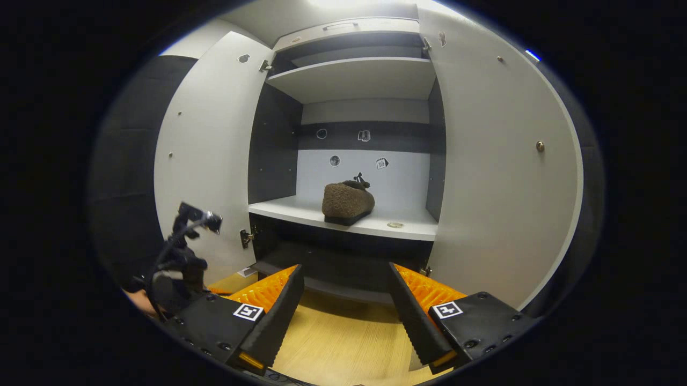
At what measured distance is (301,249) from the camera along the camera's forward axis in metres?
0.577

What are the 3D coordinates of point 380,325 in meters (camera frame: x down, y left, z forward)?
(0.403, -0.099, 0.339)

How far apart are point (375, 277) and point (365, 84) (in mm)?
683

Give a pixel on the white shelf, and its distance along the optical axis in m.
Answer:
(372,224), 0.357 m

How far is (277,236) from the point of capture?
0.580 metres

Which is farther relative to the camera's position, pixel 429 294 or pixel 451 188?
pixel 451 188

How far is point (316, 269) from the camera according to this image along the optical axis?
0.458 metres

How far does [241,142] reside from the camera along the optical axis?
371 millimetres

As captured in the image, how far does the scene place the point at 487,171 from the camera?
140 mm

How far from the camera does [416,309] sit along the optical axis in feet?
0.235

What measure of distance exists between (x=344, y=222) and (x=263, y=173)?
33.3 cm

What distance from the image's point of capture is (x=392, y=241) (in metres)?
0.598

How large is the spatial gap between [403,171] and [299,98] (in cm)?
52.8

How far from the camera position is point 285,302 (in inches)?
3.48

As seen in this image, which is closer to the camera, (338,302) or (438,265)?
(438,265)

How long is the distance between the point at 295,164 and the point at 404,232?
54.0 cm

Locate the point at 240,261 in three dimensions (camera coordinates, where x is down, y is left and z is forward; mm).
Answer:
(205, 294, 390)
